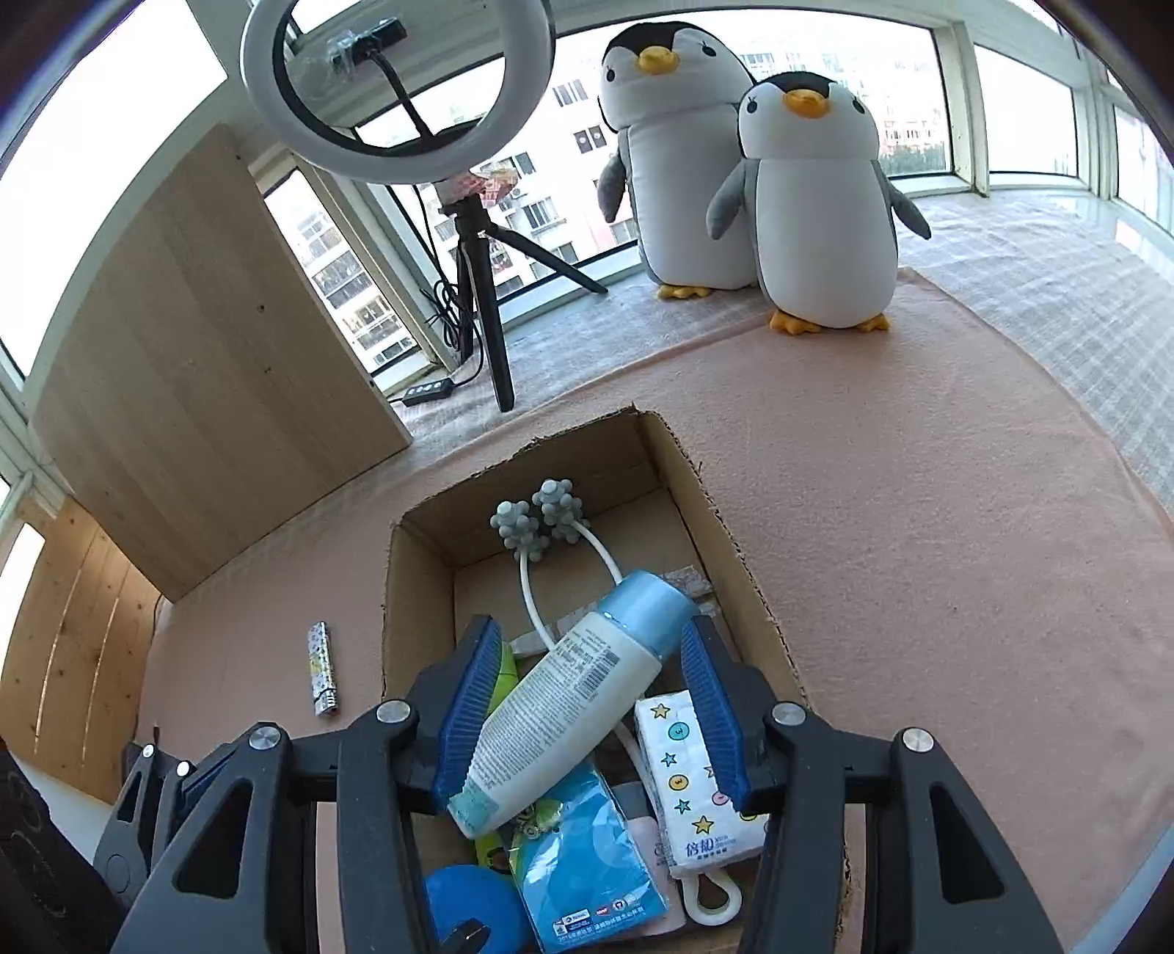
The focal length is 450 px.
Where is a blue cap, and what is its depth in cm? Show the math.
Pixel: (651, 610)
Edge pixels: (630, 636), (670, 585)
Span in the image = sqrt((670 - 630)^2 + (636 - 585)^2) = 65 px
Physical span ≈ 2.7 cm
Depth = focal length * physical span / span in the image = 450 * 2.7 / 65 = 18.7 cm
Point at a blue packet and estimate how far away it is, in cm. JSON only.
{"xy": [588, 859], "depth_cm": 14.2}
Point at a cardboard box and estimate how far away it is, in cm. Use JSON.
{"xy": [734, 563], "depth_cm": 17.2}
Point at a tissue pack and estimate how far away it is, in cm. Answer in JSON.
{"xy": [687, 786], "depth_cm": 13.9}
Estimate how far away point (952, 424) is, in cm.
22.4
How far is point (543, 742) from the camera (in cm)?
16.4
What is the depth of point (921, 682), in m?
0.159
